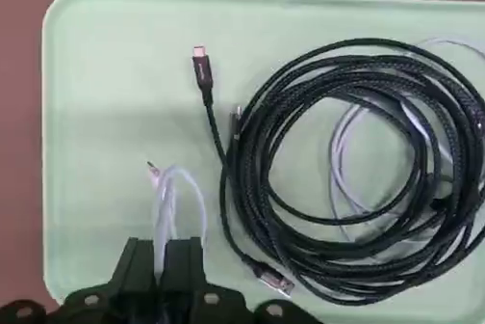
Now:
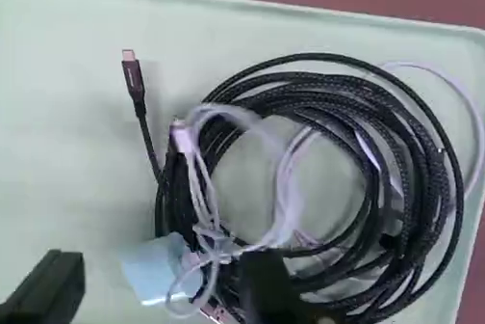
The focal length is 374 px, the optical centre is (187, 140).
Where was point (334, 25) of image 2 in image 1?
[374, 11]
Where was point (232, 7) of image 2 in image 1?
[280, 2]
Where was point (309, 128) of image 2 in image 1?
[358, 106]
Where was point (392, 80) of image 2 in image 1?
[431, 57]
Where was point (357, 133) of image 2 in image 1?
[404, 106]
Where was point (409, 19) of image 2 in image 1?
[443, 0]
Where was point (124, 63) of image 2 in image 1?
[195, 59]
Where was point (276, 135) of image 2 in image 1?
[329, 115]
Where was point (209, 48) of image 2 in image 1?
[262, 41]
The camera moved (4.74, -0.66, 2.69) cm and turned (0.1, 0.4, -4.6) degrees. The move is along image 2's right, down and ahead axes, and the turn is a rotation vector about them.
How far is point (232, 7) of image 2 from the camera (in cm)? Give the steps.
Match in image 1: (280, 2)
Lens distortion: small
Corrected for the turn = (280, 2) rotated by (-0.1, -0.4, 4.6) degrees = (288, 11)
Disparity in x = 288 - 232 = 56 px
Pixels from centre = 288 - 187 = 101 px
Depth = (focal length * move right - pixels from centre * move ahead) / disparity = (374 * 4.74 - 101 * 2.69) / 56 = (1772.76 - 271.69) / 56 = 1501.07 / 56 = 26.8 cm
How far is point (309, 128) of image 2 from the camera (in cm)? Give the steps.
Match in image 1: (358, 106)
Lens distortion: small
Corrected for the turn = (358, 106) rotated by (-0.1, -0.4, 4.6) degrees = (357, 120)
Disparity in x = 357 - 309 = 48 px
Pixels from centre = 357 - 187 = 170 px
Depth = (focal length * move right - pixels from centre * move ahead) / disparity = (374 * 4.74 - 170 * 2.69) / 48 = (1772.76 - 457.3) / 48 = 1315.46 / 48 = 27.4 cm
